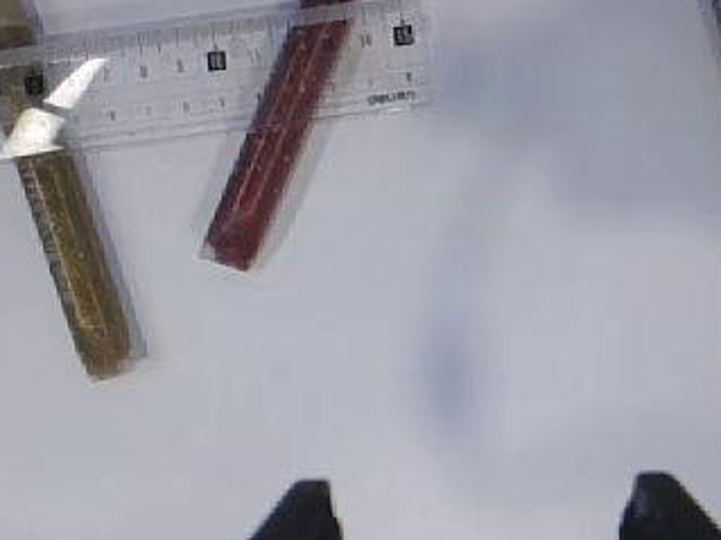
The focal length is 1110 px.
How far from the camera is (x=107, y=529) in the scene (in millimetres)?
327

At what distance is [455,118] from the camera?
0.299 meters

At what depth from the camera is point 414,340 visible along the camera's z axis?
305mm

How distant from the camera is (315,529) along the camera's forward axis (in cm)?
10.3

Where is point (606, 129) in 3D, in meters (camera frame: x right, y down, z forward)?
(0.065, -0.037, 0.290)

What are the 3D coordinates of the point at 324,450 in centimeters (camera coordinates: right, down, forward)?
(-1.0, 5.0, 31.2)

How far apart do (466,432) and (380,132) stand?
0.086 metres

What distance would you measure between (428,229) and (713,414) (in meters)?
0.091

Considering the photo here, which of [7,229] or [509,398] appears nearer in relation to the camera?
[509,398]

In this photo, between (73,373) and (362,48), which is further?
(73,373)

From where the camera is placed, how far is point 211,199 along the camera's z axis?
0.315 m

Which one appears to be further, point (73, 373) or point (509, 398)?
point (73, 373)

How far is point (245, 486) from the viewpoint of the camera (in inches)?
12.50

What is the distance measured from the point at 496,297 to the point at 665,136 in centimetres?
6.2

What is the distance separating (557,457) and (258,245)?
0.328ft

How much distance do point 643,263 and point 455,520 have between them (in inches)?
3.45

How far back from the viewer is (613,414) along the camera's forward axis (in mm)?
294

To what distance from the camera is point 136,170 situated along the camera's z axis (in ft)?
1.048

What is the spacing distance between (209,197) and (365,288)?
1.98 inches

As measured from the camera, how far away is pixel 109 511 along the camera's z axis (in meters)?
0.326

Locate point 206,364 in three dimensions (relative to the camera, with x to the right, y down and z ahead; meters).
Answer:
(-0.043, 0.027, 0.318)
